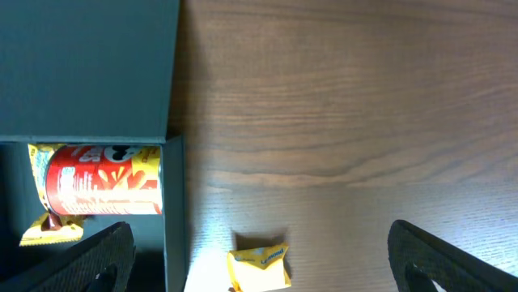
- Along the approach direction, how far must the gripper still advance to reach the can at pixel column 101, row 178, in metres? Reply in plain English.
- The approach-axis offset between the TCP and the can at pixel column 101, row 178 is 0.123 m.
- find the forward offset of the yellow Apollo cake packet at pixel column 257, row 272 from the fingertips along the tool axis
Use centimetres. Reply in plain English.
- The forward offset of the yellow Apollo cake packet at pixel column 257, row 272 from the gripper's fingertips along the tool axis is 13.7 cm.
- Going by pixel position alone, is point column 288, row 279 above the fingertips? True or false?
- False.
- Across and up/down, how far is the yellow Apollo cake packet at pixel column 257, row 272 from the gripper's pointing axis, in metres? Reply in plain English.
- To center the yellow Apollo cake packet at pixel column 257, row 272 on the tool axis, the gripper moves 0.001 m to the right and 0.182 m down.
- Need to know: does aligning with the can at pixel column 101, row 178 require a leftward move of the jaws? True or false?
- true
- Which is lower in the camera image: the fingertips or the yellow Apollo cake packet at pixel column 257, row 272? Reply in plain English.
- In the camera image, the yellow Apollo cake packet at pixel column 257, row 272 appears lower than the fingertips.
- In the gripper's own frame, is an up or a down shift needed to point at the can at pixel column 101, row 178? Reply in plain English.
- In the end effector's frame, pointing straight at the can at pixel column 101, row 178 requires the gripper to move down.
